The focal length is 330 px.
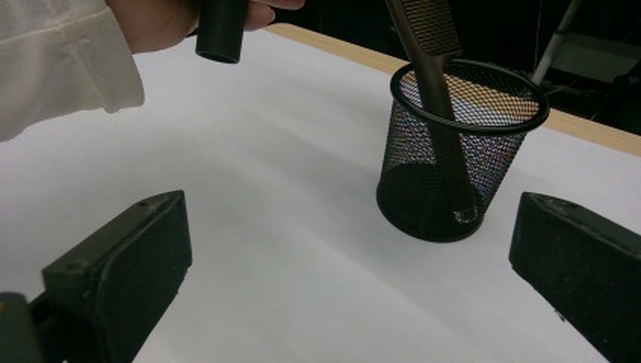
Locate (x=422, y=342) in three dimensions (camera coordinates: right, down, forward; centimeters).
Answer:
(5.7, 9.0, 18.2)

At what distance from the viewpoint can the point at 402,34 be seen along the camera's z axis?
0.676ft

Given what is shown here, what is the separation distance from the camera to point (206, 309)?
19.5 cm

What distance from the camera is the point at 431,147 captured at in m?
0.185

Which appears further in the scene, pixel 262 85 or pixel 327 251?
pixel 262 85

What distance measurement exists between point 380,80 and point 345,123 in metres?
0.111

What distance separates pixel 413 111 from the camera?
0.180 m

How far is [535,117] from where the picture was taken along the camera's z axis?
0.567ft

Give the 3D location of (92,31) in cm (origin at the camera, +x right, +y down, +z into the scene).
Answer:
(-10.5, -6.9, 15.1)

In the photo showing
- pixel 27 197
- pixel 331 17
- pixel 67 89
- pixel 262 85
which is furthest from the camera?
pixel 331 17

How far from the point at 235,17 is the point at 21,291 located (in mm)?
210

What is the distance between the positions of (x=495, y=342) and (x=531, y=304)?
0.038m

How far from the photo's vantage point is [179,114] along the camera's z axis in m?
0.352

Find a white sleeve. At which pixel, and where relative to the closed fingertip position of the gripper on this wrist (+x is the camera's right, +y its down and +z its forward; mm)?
[61, 61], offset (-127, -62, 37)

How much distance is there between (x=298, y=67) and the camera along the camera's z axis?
0.439 m

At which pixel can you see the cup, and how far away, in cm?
(454, 174), 19.3 cm

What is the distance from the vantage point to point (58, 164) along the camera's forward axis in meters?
0.289

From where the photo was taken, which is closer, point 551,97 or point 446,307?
point 446,307

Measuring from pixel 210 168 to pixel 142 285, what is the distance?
23.4 centimetres
